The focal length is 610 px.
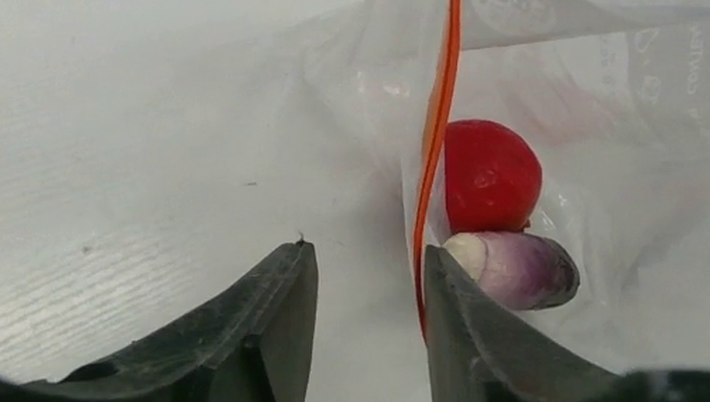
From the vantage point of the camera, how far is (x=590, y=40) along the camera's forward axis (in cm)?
47.9

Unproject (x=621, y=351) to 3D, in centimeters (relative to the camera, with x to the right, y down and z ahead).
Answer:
(18.5, 10.4, 41.5)

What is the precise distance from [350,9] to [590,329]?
270 millimetres

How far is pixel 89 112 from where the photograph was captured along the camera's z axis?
332 mm

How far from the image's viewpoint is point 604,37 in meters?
0.486

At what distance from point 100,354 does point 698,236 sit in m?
0.429

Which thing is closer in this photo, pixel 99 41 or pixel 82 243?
pixel 82 243

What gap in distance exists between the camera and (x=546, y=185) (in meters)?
0.425

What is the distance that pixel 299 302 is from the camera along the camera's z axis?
0.460ft

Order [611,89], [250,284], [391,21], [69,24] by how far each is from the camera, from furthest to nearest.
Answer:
1. [611,89]
2. [391,21]
3. [69,24]
4. [250,284]

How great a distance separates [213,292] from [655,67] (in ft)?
1.324

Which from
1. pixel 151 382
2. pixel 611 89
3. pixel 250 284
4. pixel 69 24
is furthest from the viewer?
pixel 611 89

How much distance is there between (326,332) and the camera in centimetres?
34.7

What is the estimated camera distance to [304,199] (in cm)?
36.2

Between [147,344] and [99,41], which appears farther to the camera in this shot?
[99,41]

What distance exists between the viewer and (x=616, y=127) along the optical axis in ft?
1.528

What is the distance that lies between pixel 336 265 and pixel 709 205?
32.3cm

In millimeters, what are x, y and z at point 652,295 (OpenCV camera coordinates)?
(218, 69, 438)

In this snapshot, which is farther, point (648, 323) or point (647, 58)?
point (647, 58)

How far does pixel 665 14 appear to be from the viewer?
52.3 centimetres

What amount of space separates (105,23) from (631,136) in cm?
38.1

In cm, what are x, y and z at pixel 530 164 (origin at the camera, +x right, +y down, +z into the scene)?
(9.8, -2.1, 33.7)

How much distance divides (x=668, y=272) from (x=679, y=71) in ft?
0.602
